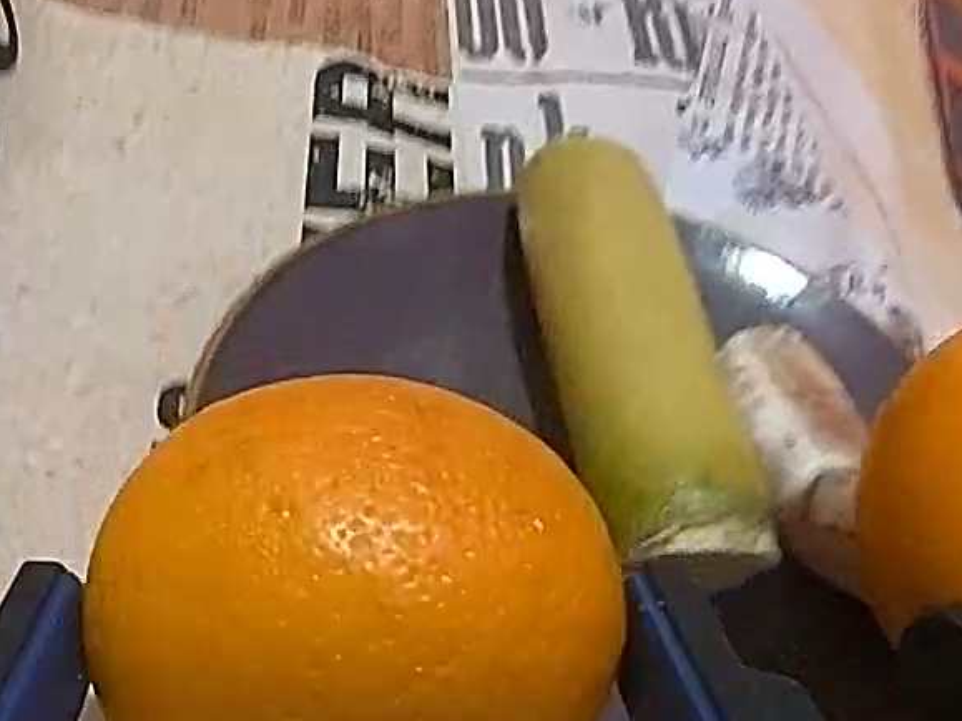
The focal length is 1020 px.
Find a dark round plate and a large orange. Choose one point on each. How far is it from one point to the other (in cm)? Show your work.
Dark round plate: at (416, 291), depth ≈ 22.8 cm
Large orange: at (351, 592), depth ≈ 9.5 cm
Difference across the image ≈ 3.5 cm
Depth difference = 22.8 − 9.5 = 13.3 cm
Total distance = √(difference across the image² + depth difference²) = √(3.5² + 13.3²) = 13.8 cm
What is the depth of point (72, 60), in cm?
27.1
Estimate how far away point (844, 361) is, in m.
0.240
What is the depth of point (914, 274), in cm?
26.9
